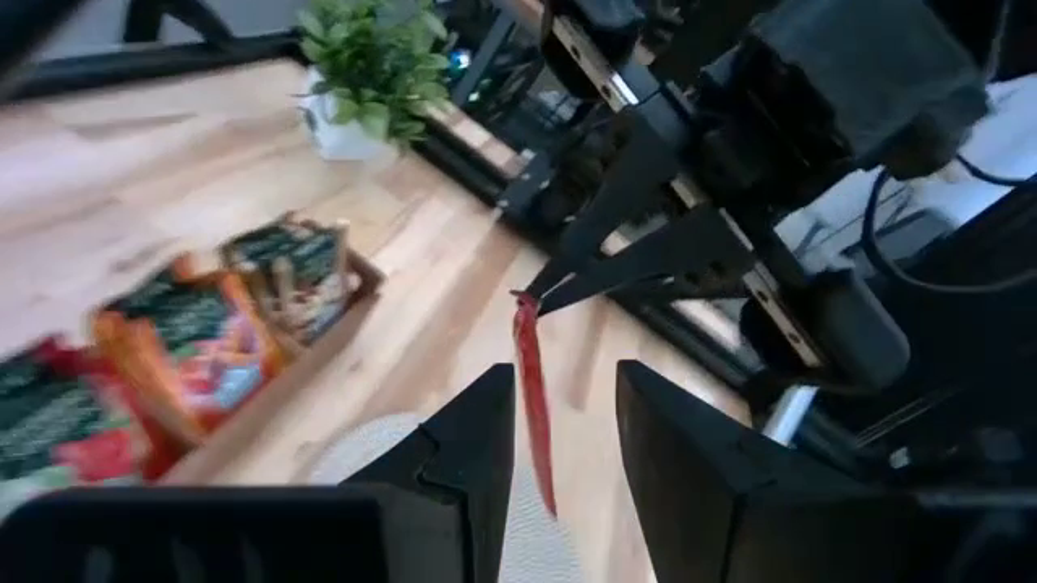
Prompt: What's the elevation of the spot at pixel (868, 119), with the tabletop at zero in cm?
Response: 31.3 cm

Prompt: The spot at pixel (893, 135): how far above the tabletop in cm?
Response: 31.4 cm

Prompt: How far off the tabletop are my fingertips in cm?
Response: 24.2 cm

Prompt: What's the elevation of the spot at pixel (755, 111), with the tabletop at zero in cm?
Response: 29.5 cm

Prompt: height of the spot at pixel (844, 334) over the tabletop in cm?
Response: 26.3 cm

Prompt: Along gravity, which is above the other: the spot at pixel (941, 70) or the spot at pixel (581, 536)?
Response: the spot at pixel (941, 70)

